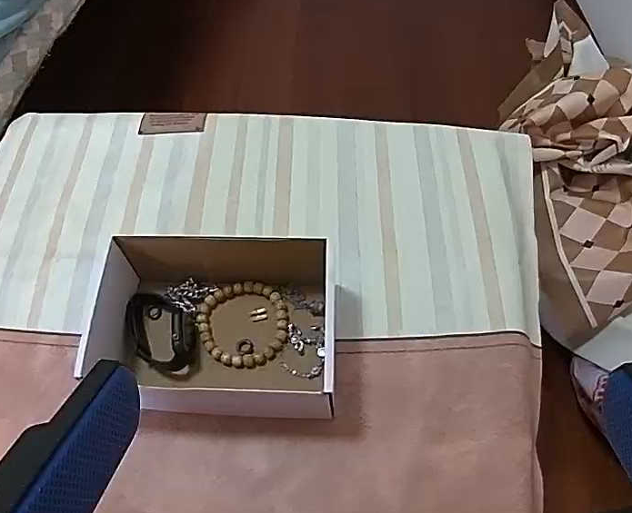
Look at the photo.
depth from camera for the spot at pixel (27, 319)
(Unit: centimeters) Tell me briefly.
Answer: Roughly 46.9 cm.
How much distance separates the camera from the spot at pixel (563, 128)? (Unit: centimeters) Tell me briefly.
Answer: About 80.9 cm.
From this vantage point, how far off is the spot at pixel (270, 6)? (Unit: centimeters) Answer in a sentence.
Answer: The camera is 141.5 cm from the spot at pixel (270, 6).
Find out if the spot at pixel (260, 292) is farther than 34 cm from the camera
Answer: Yes
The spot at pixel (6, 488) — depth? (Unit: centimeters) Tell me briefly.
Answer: 7.4 cm.
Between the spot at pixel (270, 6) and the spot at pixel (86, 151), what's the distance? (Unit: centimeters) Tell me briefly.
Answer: Looks like 102.3 cm.
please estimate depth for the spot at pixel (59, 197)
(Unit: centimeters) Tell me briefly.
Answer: About 53.9 cm.
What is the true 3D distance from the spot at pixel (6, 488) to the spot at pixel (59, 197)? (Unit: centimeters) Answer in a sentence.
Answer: It comes to 52.3 cm.
